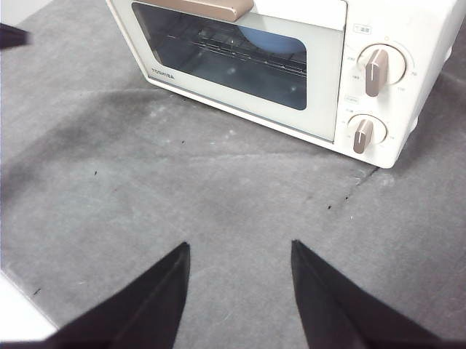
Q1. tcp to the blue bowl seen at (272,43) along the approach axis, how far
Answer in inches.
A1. approx. 9.0 in

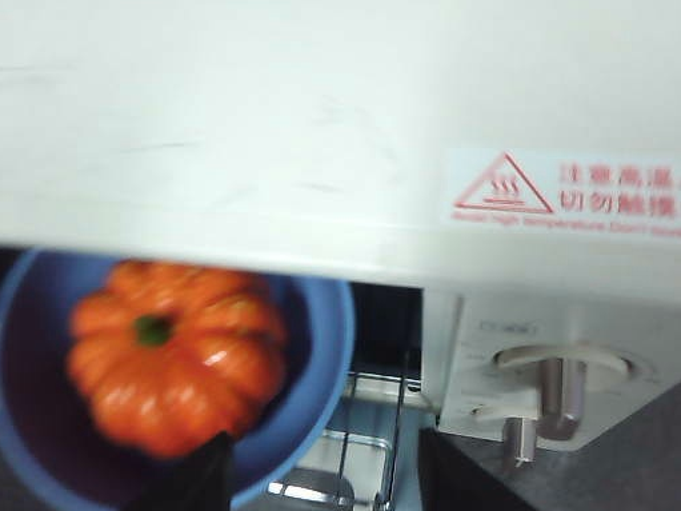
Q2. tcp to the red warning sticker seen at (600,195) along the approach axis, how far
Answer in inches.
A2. approx. 1.2 in

